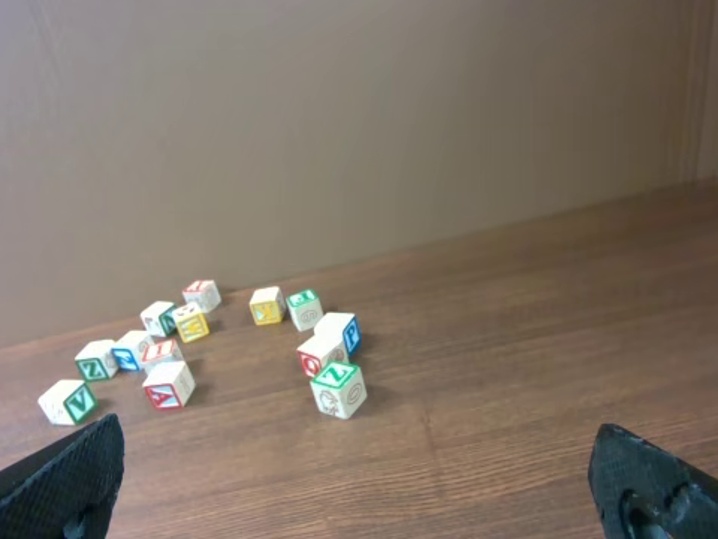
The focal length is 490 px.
Of the surface at 72,481 and the surface at 509,473, the lower depth value goes to the surface at 72,481.
The camera sees the surface at 364,372 at a depth of 43.0 cm.
A straight line from the surface at 72,481 to the surface at 509,473 would be 28.2 cm long.
